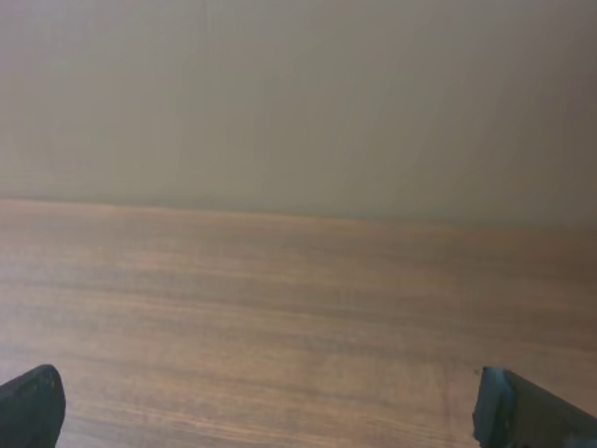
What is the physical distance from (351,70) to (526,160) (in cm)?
25.3

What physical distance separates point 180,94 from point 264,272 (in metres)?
0.287

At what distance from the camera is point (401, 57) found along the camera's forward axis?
54.4cm

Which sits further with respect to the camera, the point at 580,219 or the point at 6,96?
the point at 6,96

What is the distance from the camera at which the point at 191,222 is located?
2.004ft

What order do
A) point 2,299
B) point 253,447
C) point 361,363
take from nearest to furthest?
point 253,447, point 361,363, point 2,299

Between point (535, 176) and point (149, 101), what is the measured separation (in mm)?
533

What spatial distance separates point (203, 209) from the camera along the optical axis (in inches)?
26.10

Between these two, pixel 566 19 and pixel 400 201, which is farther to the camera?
pixel 400 201

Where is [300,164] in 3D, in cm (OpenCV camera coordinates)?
(0.2, -8.4, 62.0)

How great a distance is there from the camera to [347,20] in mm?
535

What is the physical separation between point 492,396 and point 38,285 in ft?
1.632

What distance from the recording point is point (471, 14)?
20.27 inches

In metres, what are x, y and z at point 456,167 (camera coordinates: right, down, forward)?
(0.209, -0.075, 0.591)

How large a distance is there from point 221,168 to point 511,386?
0.586 metres

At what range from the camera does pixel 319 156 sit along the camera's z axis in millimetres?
611

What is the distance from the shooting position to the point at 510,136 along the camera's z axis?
1.854ft

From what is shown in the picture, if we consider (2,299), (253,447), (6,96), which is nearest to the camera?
(253,447)

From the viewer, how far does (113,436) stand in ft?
0.962

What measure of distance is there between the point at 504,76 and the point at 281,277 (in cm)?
36.2

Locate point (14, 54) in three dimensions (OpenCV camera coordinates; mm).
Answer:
(-412, -246, 609)

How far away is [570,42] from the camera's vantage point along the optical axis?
1.684ft

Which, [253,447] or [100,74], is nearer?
[253,447]
